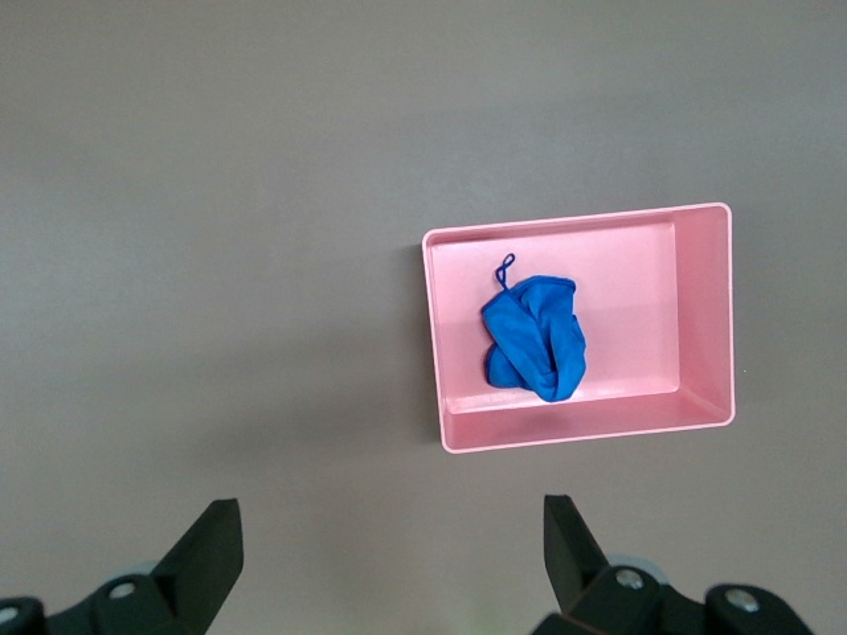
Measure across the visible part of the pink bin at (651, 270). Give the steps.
Actual span ≈ 33.2 cm
Edges: (433, 342), (731, 314)
Span in the image = √((731 - 433)² + (342 - 314)²) = 299 px
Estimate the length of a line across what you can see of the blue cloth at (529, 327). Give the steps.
Actual span ≈ 10.8 cm
Edges: (488, 330), (578, 325)
Span in the image = √((578 - 488)² + (330 - 325)²) = 90 px
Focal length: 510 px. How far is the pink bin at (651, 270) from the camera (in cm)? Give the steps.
Distance = focal length × actual span / span in the image = 510 × 33.2 / 299 = 56.6 cm
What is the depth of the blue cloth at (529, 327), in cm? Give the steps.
Distance = focal length × actual span / span in the image = 510 × 10.8 / 90 = 61.2 cm
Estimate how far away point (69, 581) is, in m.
0.678
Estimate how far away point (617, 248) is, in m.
0.620
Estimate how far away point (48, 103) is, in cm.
59.2
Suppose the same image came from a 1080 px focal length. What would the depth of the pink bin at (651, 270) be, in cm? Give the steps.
Distance = focal length × actual span / span in the image = 1080 × 33.2 / 299 = 119.9 cm
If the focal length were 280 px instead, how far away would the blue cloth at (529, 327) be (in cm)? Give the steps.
Distance = focal length × actual span / span in the image = 280 × 10.8 / 90 = 33.6 cm
